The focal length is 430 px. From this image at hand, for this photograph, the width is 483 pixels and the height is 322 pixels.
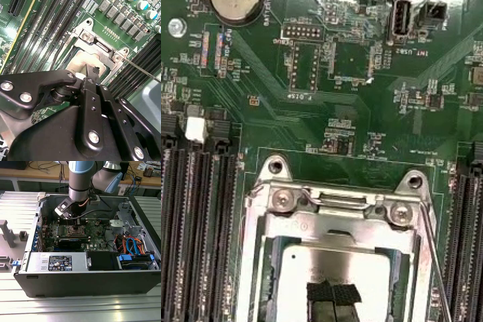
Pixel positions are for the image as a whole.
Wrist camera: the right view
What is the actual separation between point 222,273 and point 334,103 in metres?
0.083

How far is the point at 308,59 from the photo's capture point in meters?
0.170

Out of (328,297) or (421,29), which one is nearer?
(328,297)

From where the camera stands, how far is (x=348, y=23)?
169 millimetres

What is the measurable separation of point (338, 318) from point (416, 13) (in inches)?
4.58

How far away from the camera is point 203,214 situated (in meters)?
0.174

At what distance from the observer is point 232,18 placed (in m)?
0.164

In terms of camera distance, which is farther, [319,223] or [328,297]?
[319,223]

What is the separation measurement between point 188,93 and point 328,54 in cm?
5.9

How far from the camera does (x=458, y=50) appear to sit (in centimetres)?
16.9

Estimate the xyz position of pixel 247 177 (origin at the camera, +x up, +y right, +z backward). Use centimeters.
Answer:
(-0.7, -3.0, -17.4)

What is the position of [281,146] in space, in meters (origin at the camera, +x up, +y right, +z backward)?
(0.006, -0.017, -0.173)

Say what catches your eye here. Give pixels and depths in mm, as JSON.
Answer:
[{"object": "motherboard", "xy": [316, 85], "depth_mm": 171}, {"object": "lowered cpu cover", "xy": [328, 205], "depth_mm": 169}]

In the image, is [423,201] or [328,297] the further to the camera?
[423,201]

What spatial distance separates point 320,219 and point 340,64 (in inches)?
2.44

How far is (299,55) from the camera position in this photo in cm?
17.0

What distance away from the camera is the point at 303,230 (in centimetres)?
16.8

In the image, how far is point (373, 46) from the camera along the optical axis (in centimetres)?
16.9
